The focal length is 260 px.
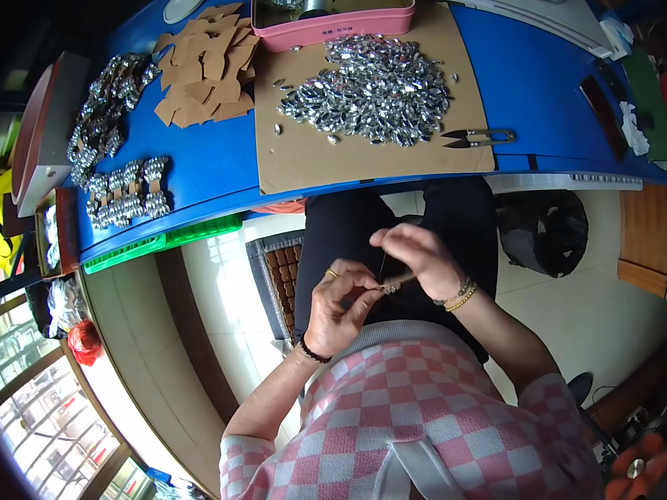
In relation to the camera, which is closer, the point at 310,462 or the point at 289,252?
the point at 310,462

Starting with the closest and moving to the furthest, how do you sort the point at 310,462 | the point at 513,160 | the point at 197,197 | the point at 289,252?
the point at 310,462 → the point at 513,160 → the point at 197,197 → the point at 289,252

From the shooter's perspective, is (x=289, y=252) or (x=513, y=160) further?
(x=289, y=252)

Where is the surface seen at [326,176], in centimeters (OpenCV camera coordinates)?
(-0.9, -8.3, 28.2)

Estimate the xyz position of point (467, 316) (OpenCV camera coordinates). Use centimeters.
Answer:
(16.1, 8.0, 27.2)

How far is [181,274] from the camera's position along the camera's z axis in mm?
1045

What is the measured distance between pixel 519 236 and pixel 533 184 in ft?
0.770

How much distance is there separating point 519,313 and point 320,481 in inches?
67.33

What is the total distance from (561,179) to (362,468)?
0.605 metres

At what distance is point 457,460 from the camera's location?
0.131m

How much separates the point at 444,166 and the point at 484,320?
18.9 centimetres

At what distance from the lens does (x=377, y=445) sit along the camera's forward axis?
0.508 feet

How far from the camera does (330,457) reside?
0.152 metres

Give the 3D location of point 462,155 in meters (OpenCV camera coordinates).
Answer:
(0.151, -0.115, 0.263)

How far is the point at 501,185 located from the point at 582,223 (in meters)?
0.372

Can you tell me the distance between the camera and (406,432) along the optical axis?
16.0cm

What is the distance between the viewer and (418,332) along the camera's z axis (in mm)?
328

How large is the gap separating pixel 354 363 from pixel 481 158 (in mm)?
306

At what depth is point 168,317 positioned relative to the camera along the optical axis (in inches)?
42.18

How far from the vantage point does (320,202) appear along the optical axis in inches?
17.50

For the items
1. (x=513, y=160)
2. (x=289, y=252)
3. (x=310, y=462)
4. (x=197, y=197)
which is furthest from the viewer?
(x=289, y=252)

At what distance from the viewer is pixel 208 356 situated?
1.114 meters
